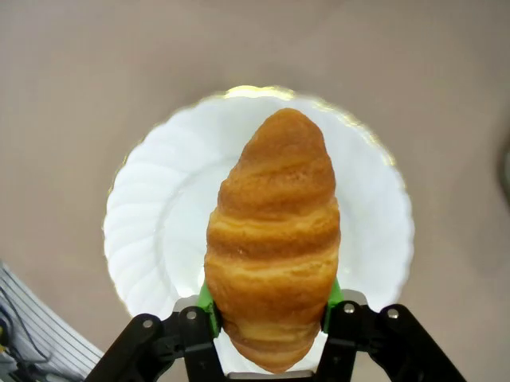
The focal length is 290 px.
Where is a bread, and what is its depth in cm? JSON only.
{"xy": [273, 230], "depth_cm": 10.2}
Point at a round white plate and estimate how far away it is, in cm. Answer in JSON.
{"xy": [162, 199], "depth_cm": 18.4}
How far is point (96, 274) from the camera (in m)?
0.213
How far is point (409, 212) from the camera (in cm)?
19.0
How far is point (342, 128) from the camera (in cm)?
16.2
